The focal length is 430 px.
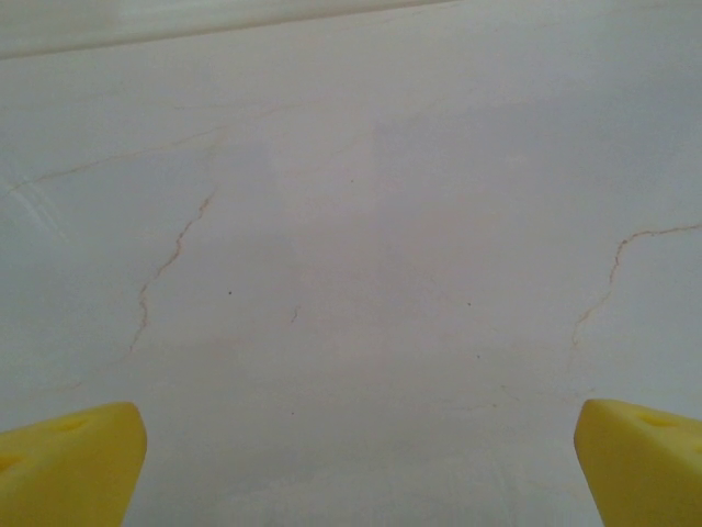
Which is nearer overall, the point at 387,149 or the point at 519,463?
the point at 519,463

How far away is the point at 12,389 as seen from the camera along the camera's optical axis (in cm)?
17.1

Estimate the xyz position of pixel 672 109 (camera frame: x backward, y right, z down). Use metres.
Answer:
(-0.257, 0.194, -0.092)

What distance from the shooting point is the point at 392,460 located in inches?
5.67

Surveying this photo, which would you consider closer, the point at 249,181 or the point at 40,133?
the point at 249,181

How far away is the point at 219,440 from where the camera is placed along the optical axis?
0.499 ft

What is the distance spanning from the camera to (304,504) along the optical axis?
0.451 ft

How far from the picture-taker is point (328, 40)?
1.145 ft

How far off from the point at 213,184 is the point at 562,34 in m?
0.285

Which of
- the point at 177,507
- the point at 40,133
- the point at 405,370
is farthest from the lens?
the point at 40,133

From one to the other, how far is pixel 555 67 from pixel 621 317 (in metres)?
0.205

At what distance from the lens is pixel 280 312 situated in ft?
0.608

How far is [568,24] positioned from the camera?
33.6cm

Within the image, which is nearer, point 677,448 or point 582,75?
point 677,448

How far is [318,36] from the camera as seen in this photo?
0.355m

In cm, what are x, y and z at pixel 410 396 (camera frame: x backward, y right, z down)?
(-15.8, 2.2, 4.9)

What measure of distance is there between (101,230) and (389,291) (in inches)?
6.16

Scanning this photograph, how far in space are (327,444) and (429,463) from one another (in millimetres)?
35

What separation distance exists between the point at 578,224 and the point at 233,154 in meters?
0.194

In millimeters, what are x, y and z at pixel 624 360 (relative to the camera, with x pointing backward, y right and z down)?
(-160, 102, 37)

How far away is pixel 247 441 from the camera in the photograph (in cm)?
15.1

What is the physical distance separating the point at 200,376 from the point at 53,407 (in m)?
0.057

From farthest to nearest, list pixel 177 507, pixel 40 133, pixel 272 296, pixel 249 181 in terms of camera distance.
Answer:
pixel 40 133 > pixel 249 181 > pixel 272 296 > pixel 177 507
